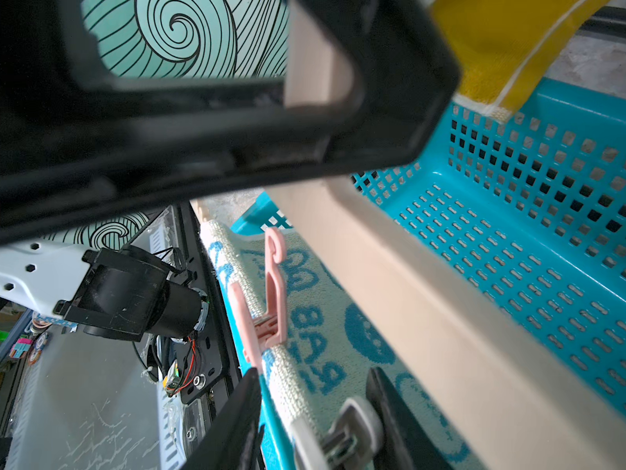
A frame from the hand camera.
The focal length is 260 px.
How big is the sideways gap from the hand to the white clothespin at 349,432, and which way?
1.1 cm right
